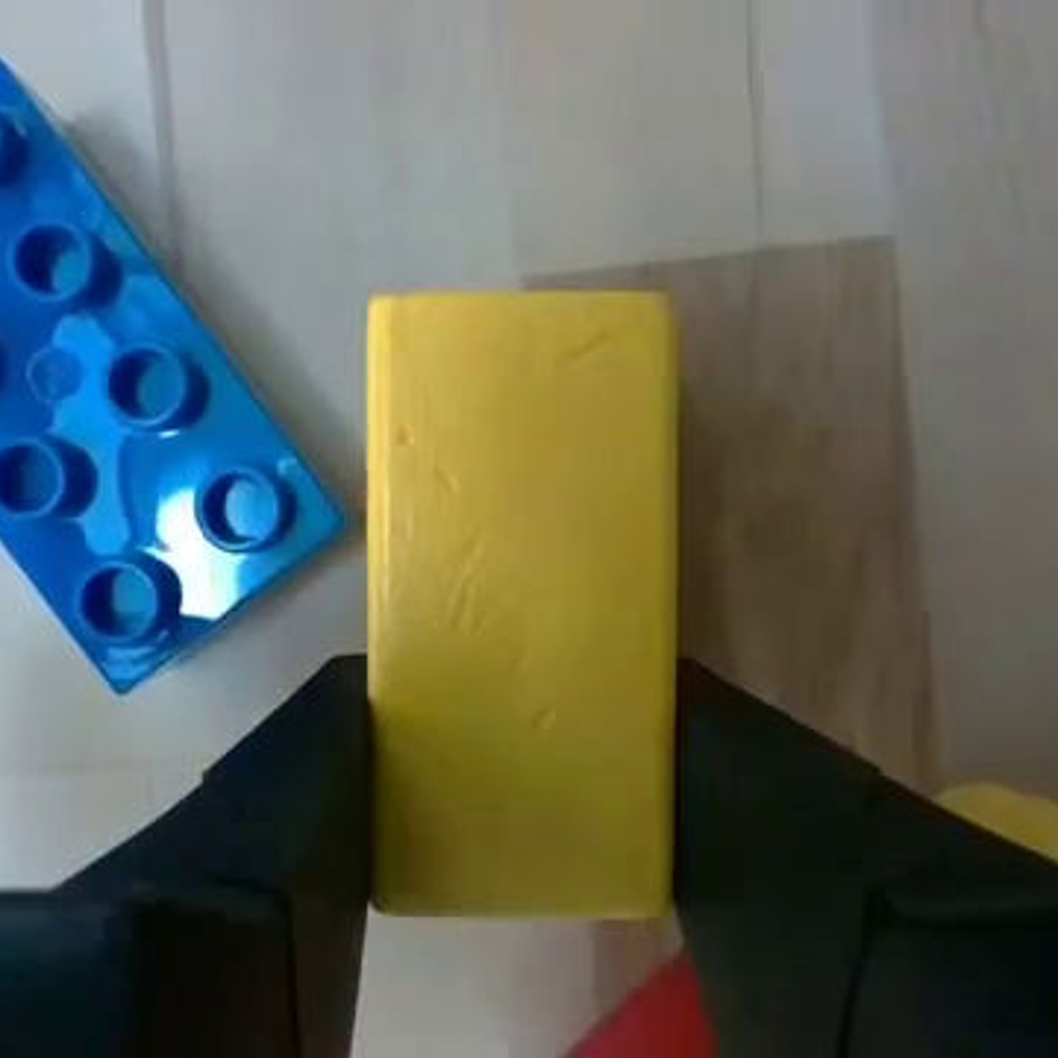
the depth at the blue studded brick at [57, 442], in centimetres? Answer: Measured from the camera, the blue studded brick at [57, 442] is 9.9 cm away.
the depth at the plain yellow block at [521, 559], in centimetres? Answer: Measured from the camera, the plain yellow block at [521, 559] is 8.7 cm away.
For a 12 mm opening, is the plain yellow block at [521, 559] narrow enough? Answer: No
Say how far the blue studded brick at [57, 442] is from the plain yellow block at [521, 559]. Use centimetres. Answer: The Euclidean distance from the blue studded brick at [57, 442] to the plain yellow block at [521, 559] measures 5.0 cm.
